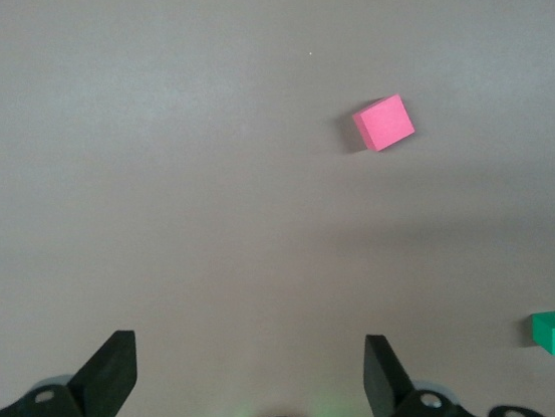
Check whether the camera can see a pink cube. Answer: Yep
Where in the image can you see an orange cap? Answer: Not in frame
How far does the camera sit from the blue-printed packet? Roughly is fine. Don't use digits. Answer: Not in the image
